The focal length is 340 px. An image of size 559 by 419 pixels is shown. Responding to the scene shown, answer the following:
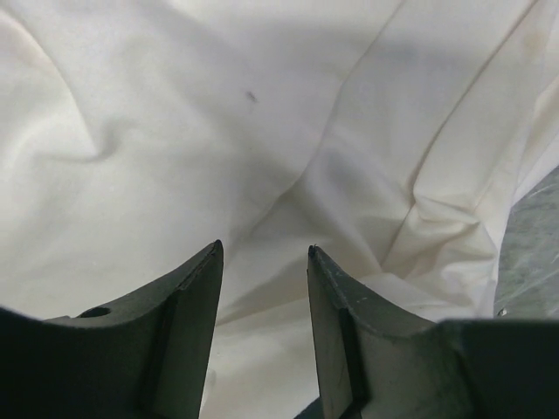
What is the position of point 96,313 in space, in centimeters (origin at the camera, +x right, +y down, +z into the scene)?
(-3.9, 2.2, 7.3)

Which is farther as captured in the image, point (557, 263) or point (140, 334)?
point (557, 263)

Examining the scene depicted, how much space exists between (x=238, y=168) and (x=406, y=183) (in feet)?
0.29

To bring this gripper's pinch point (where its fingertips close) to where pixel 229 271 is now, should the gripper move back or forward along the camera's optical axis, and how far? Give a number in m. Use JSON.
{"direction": "forward", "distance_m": 0.042}

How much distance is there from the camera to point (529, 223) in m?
0.22

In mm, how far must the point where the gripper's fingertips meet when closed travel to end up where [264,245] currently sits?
40

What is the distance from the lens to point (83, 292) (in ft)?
0.58

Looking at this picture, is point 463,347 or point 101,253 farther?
point 101,253

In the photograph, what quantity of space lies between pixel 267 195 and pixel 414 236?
0.275 feet

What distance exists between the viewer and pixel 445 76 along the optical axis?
159mm

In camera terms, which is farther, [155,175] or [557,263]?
[557,263]

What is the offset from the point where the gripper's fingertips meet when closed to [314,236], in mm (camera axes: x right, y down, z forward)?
(25, -4, 37)

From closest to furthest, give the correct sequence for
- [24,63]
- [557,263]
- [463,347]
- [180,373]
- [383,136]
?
[463,347] < [180,373] < [24,63] < [383,136] < [557,263]

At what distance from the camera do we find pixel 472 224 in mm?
180

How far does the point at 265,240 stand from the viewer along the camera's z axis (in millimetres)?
188

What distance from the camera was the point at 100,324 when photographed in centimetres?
5.9

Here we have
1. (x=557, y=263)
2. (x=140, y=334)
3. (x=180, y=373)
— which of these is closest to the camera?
(x=140, y=334)

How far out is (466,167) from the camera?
174mm

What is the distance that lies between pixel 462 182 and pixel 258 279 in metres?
0.12

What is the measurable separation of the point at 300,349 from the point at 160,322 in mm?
172

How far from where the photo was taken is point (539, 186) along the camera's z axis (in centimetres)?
20.3

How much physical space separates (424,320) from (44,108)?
160mm

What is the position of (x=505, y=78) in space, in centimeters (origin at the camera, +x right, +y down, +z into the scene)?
(10.9, -6.4, 16.2)

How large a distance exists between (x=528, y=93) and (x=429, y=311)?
0.12 meters

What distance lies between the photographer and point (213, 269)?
0.13m

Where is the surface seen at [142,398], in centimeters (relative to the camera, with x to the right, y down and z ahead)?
(-2.8, 3.9, 7.0)

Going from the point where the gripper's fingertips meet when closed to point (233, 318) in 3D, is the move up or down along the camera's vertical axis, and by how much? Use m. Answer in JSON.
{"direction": "down", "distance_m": 0.047}
